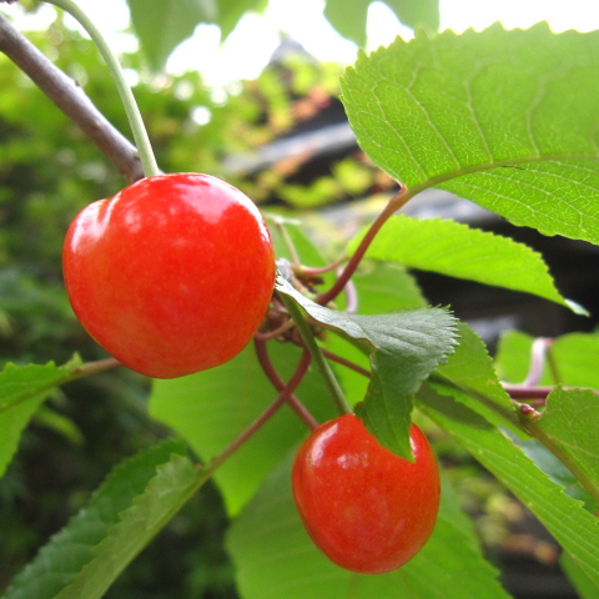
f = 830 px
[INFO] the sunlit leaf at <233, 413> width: 1.4 inches.
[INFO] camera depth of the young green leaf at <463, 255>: 5.3 inches.
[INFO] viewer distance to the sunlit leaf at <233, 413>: 6.5 inches.
